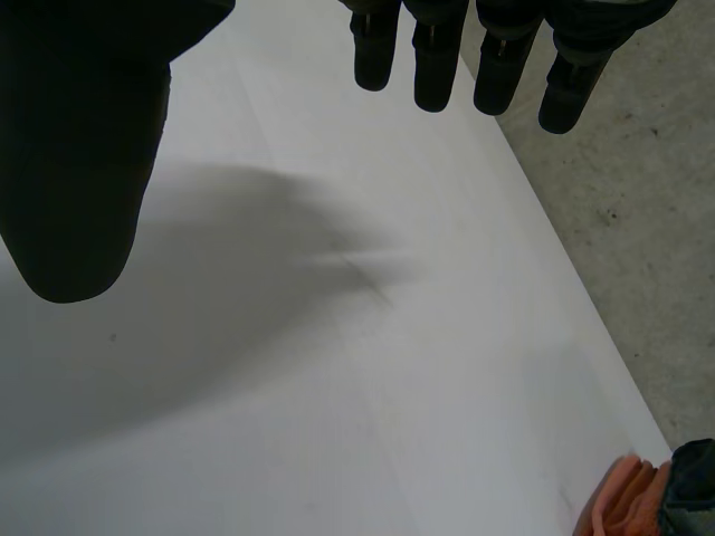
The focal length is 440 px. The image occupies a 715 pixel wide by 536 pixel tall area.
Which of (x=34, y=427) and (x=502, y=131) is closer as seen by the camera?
(x=34, y=427)

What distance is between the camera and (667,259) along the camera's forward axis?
569 mm

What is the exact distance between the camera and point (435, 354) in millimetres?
262

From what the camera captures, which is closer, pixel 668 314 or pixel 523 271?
pixel 523 271

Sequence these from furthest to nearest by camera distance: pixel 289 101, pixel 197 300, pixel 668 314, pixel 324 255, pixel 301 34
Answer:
pixel 668 314 > pixel 301 34 > pixel 289 101 > pixel 324 255 > pixel 197 300

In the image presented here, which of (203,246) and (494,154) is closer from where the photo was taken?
(203,246)

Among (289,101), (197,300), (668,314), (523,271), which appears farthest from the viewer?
(668,314)

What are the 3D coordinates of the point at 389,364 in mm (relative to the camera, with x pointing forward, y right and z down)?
(227, 18, 52)

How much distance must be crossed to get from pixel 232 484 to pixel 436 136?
0.383 metres

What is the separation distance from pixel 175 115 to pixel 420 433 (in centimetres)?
19.1

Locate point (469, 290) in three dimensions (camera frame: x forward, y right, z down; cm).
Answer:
(33.6, 8.9, 2.0)

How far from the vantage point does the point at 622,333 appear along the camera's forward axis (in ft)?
1.992

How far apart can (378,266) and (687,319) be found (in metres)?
0.517

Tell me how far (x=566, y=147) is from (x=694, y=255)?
0.712 feet

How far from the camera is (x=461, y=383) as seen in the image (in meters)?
0.269

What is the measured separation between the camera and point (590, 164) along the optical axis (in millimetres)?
620

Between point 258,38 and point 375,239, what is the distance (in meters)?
0.151

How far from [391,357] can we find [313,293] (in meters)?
0.057

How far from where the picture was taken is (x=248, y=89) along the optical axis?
0.249 m

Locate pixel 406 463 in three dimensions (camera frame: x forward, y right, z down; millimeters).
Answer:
(203, 24, 93)

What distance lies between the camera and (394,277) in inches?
10.58

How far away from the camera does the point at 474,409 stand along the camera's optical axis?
10.45 inches

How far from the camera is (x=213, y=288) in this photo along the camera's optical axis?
0.558 ft
